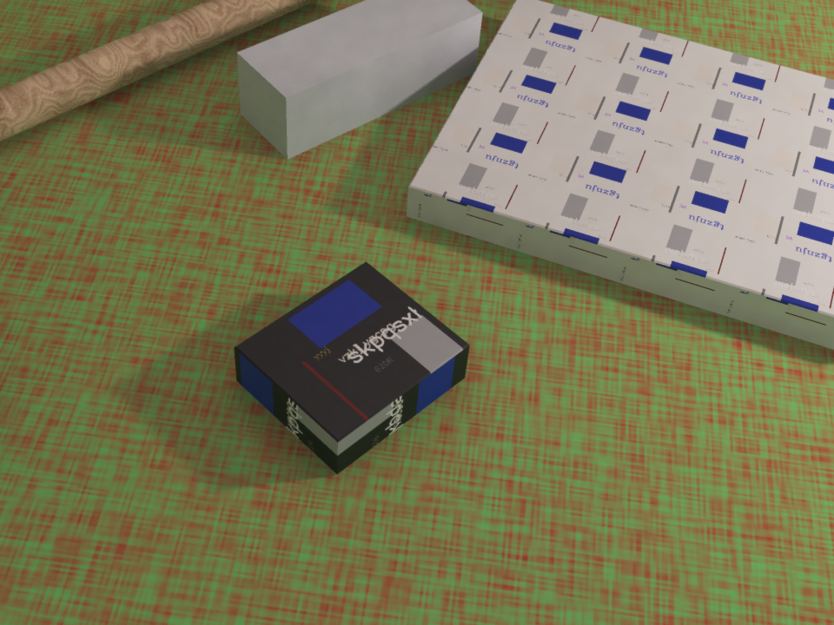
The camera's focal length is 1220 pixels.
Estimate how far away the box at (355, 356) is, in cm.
56.0
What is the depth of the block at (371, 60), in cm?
69.7
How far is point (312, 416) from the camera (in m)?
0.523
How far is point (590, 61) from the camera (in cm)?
70.5
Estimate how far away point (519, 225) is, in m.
0.617
